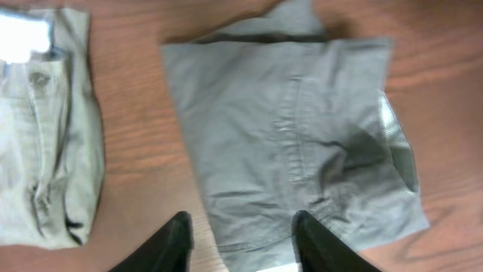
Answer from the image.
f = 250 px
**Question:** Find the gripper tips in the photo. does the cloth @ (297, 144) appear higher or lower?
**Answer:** higher

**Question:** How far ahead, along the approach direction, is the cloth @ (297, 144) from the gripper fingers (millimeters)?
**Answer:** 226

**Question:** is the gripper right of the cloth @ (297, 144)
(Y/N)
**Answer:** N

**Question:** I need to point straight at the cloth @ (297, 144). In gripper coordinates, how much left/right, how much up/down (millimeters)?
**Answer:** 75 right, 86 down

